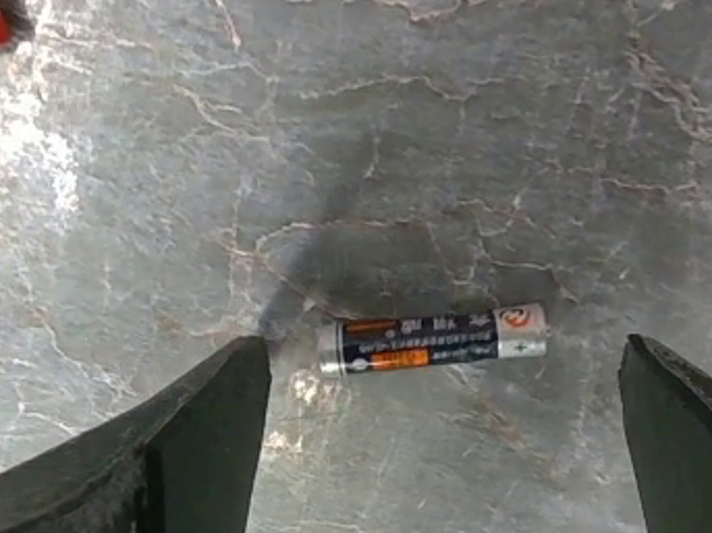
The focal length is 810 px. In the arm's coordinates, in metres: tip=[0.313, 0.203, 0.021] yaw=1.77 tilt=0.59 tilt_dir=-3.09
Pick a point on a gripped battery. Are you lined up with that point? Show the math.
Gripped battery: at (366, 345)
Spot straight below the gripper: (438, 344)
Error right in the image ≈ -0.014 m
Error up in the image ≈ 0.000 m
Image right, in the arm's axes = (cos(yaw), sin(yaw)) = (cos(1.77), sin(1.77)) = (-0.198, 0.980)
Image up, in the arm's axes = (-sin(yaw), cos(yaw)) = (-0.980, -0.198)
Move = error right · image right + error up · image up = -0.014 · (-0.198, 0.980) + 0.000 · (-0.980, -0.198) = (0.003, -0.014) m
New position = tip + move = (0.313, 0.203) + (0.003, -0.014) = (0.316, 0.189) m
Length of the move = √(0.003² + (-0.014)²) = 0.014 m
Lined up (within 0.02 m)? 0.014 < 0.02, so yes
